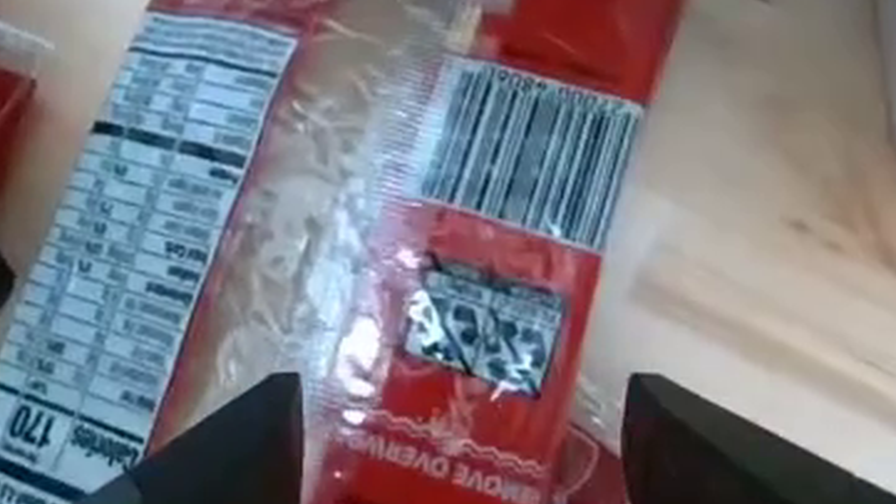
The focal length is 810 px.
The off-center distance of the nutrition label from the gripper centerline is 6.1 centimeters left.
The nutrition label sits 12.8 centimeters from the camera.
